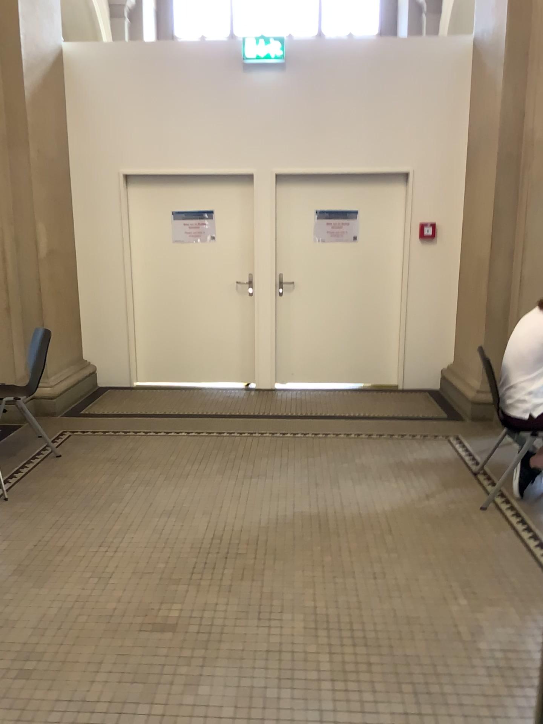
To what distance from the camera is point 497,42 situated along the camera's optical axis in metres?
4.38

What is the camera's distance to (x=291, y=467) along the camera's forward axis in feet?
12.5

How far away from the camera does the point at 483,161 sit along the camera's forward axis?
4.70 metres

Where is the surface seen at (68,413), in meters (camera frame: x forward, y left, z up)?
(4.91, 1.68, -0.43)

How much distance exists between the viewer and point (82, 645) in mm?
2129

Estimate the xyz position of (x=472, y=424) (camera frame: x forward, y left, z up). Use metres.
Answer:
(4.58, -1.53, -0.49)

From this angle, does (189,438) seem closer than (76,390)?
Yes

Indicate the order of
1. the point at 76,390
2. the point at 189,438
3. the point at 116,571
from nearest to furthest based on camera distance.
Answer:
the point at 116,571, the point at 189,438, the point at 76,390

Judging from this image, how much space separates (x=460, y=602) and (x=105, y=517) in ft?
5.81

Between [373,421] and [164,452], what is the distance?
64.9 inches

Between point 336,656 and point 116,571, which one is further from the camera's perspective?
point 116,571

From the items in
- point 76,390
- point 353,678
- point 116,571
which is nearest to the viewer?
point 353,678

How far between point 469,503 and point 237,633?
160 centimetres

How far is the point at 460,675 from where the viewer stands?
6.46 ft

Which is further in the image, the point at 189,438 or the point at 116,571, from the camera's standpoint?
the point at 189,438

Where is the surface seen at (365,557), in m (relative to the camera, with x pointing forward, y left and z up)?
(2.70, -0.42, -0.89)

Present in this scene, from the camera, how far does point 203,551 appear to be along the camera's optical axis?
276 centimetres

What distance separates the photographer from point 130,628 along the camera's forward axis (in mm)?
2213

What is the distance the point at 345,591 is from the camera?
2.44 meters

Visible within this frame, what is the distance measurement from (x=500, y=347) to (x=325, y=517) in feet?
7.89

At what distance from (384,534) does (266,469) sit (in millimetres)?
1045

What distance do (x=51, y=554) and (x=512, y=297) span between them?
362 centimetres

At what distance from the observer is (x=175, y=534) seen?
2.91m
